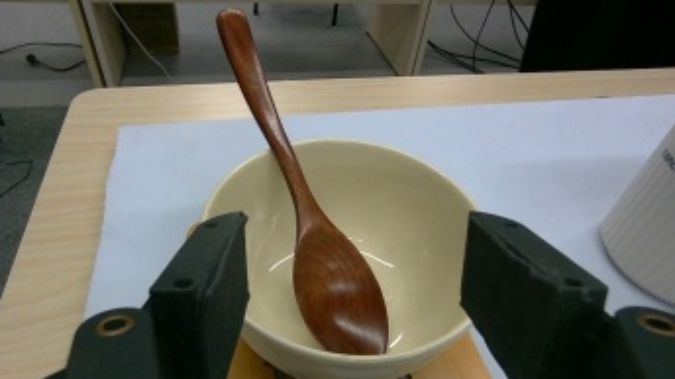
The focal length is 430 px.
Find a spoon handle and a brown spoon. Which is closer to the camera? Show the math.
Spoon handle: pixel (234, 26), depth ≈ 21.0 cm
Brown spoon: pixel (340, 301), depth ≈ 19.0 cm
Compare the depths: 19.0 < 21.0
Answer: brown spoon
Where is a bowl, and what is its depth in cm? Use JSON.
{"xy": [393, 203], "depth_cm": 22.6}
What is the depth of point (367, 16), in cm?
233.3
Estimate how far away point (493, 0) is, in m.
1.631
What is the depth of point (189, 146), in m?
0.320
